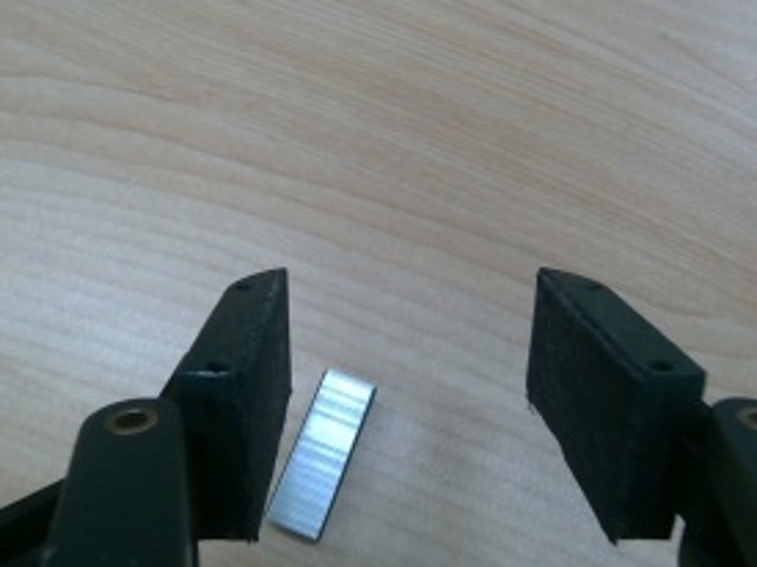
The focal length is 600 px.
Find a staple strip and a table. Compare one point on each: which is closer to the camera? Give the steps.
Staple strip: at (323, 450), depth: about 13.0 cm
Table: at (609, 114), depth: about 18.4 cm
Comparison: 13.0 < 18.4
Closer to the camera: staple strip
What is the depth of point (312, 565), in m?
0.13
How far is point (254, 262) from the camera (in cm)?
15.8
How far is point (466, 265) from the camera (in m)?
0.16
